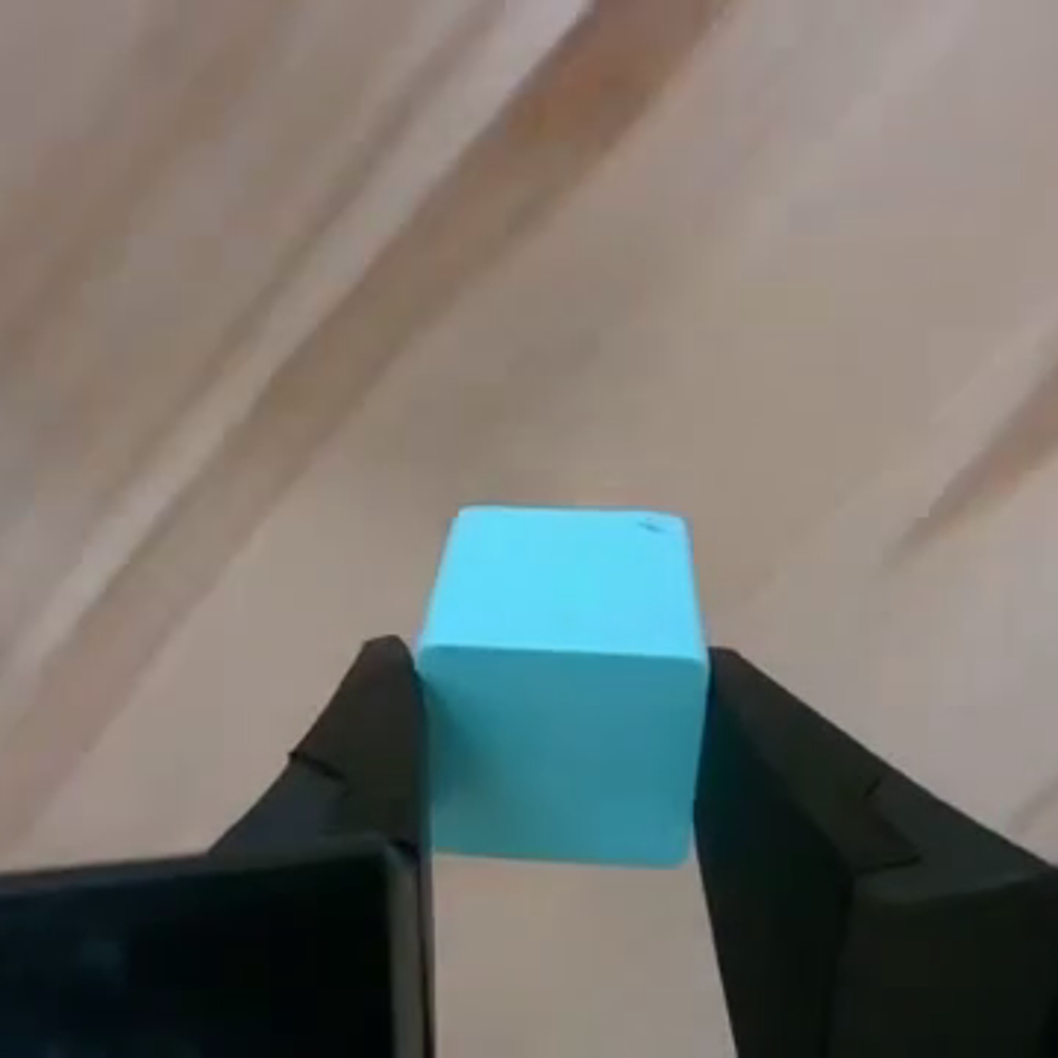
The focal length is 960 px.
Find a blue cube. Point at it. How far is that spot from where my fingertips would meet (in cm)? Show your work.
Where the fingertips would meet: pixel (600, 704), depth ≈ 11.0 cm
Blue cube: pixel (562, 683), depth ≈ 9.5 cm
Ahead = object depth − fingertip depth = 9.5 − 11.0 = -1.5 cm
Right of the fingertips ≈ -0.5 cm
Down from the fingertips ≈ -0.4 cm
Distance = √(ahead² + right² + down²) = √((-1.5)² + (-0.5)² + (-0.4)²) = 1.6 cm
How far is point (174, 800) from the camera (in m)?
0.167
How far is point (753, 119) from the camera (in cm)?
14.0
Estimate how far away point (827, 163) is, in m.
0.144
